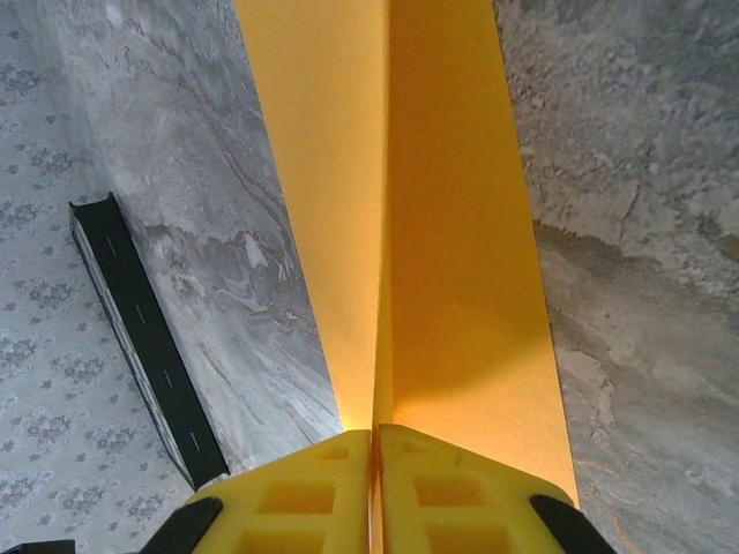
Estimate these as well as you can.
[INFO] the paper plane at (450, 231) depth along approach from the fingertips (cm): 3
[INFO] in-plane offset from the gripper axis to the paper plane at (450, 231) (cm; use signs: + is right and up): [2, 4]
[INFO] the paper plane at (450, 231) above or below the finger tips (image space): above
